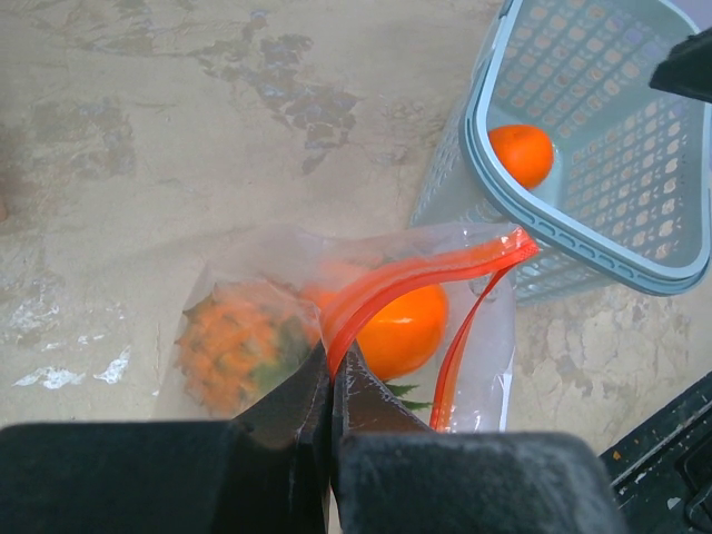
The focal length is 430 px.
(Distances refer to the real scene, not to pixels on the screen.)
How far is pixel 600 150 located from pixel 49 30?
0.555 m

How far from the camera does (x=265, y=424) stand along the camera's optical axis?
75mm

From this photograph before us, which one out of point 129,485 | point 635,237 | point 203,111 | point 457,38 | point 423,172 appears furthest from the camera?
point 457,38

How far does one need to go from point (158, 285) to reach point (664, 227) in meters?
0.403

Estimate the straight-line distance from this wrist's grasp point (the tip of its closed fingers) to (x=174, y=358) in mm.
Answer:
232

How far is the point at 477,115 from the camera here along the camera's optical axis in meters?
0.268

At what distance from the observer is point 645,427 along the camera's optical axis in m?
0.439

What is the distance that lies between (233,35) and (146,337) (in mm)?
321

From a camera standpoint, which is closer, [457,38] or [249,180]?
[249,180]

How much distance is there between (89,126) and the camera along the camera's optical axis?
371 millimetres

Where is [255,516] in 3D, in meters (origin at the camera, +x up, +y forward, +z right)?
(-0.025, 0.044, -0.011)

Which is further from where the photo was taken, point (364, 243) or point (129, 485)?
point (364, 243)

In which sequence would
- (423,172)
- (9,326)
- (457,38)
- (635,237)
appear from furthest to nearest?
1. (457,38)
2. (423,172)
3. (635,237)
4. (9,326)

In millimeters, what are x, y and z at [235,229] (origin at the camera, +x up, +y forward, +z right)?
(36, 380, -111)

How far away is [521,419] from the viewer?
0.401 meters

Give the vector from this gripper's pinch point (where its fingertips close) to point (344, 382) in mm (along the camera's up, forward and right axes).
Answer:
(-1, -49, 4)

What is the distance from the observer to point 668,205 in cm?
34.3

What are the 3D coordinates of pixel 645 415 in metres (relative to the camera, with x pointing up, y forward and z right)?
(-0.150, 0.444, 0.295)

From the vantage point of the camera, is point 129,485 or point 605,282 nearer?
point 129,485

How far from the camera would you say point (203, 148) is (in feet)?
1.298

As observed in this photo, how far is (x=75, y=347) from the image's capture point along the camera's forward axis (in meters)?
0.315

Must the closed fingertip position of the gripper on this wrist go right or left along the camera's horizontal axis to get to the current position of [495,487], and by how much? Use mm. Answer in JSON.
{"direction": "right", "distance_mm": 18}

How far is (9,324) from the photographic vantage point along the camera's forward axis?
0.307m

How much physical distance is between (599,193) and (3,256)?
528 millimetres

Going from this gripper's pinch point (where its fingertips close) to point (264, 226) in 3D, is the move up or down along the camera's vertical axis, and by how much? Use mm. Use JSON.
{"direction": "up", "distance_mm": 65}

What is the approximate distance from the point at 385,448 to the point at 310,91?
0.468 m

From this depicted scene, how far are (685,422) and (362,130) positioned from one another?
46.3cm
